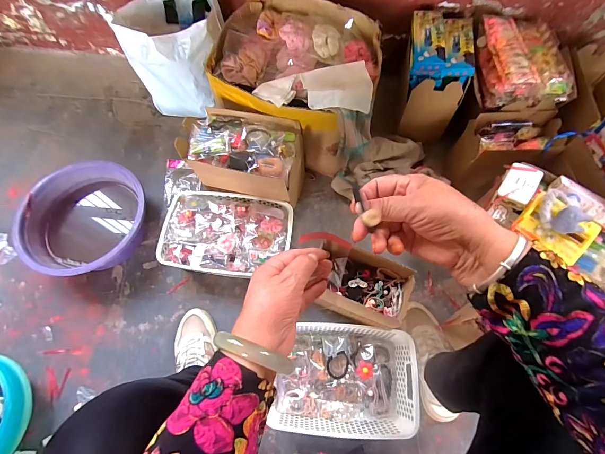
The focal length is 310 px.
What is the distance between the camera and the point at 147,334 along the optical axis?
2.450ft

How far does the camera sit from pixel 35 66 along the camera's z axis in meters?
1.060

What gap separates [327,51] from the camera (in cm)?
74.4

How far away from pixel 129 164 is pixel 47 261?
13.36 inches

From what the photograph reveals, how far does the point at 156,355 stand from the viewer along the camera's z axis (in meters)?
0.729

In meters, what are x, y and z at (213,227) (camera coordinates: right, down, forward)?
(-0.207, 0.001, 0.735)

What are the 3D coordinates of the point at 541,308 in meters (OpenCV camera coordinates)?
(0.181, 0.062, 0.238)

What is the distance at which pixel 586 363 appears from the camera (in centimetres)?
22.6

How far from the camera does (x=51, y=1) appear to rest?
0.910 metres

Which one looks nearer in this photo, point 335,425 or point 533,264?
point 533,264

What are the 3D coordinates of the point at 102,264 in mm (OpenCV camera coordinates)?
(-457, 87, 718)

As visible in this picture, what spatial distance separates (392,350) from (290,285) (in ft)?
1.763

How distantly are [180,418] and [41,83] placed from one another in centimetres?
127.6

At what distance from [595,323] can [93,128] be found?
1194mm

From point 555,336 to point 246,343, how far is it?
0.781 feet

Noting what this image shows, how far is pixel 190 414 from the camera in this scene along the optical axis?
9.28 inches

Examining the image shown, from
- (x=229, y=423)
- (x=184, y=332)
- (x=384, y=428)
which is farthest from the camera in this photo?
(x=184, y=332)

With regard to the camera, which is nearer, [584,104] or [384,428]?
[384,428]

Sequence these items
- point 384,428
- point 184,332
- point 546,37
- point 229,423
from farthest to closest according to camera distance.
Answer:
1. point 546,37
2. point 184,332
3. point 384,428
4. point 229,423

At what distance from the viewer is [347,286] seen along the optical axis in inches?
26.97

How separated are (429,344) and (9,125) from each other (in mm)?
1317

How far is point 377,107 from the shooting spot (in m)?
1.060

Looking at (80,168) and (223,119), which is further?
(80,168)
